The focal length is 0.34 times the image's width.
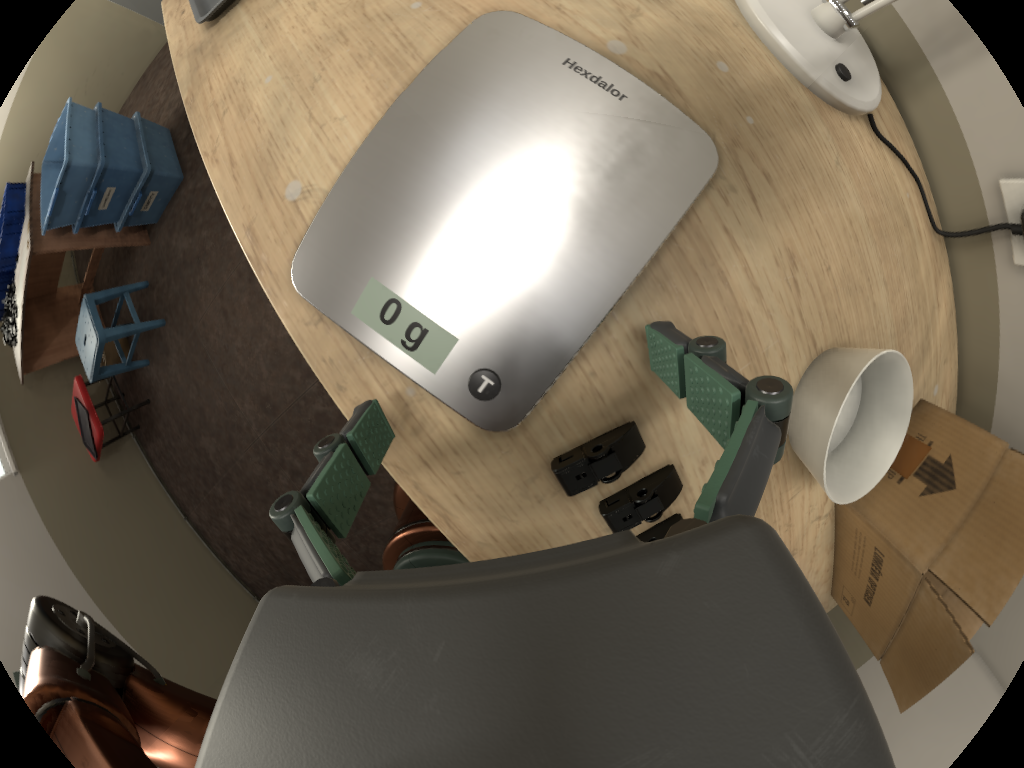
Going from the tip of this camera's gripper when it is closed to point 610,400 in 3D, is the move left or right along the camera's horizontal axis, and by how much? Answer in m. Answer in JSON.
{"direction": "right", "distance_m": 0.060}

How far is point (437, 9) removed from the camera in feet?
0.441

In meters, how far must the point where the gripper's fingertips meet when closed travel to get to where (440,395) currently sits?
0.045

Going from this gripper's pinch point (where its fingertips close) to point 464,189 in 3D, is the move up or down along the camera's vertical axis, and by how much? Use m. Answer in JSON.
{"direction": "up", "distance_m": 0.099}

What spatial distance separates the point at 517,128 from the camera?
0.148 meters

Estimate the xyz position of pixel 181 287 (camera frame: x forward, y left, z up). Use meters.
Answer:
(1.062, 1.526, 0.445)

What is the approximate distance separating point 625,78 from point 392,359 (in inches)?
8.22

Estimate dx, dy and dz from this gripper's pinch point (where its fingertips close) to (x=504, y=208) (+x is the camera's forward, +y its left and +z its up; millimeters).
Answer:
(-9, 4, 88)

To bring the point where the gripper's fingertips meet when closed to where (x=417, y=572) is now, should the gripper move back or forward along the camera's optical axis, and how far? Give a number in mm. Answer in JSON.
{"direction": "back", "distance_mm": 116}

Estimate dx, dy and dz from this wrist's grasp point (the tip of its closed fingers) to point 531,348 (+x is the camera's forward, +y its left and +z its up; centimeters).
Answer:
(1.1, -1.0, 1.8)

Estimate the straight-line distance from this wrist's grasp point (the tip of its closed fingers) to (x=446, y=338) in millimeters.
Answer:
43

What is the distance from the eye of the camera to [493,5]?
133 millimetres

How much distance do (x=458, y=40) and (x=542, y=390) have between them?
214 mm

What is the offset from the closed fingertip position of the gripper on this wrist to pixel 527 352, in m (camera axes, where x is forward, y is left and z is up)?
(0.012, -0.008, 0.016)

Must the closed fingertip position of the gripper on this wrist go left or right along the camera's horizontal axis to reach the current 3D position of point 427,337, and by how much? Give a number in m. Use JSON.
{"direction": "left", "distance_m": 0.045}

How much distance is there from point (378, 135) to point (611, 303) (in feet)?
0.523

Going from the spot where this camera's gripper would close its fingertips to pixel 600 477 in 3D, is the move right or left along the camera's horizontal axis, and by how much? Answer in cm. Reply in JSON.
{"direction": "right", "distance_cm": 5.2}

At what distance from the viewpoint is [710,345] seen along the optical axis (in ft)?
0.387

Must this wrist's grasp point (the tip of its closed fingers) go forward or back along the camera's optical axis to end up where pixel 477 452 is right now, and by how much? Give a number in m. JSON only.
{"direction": "forward", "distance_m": 0.050}

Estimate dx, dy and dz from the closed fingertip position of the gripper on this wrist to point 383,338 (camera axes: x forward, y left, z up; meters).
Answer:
(0.013, 0.071, 0.025)
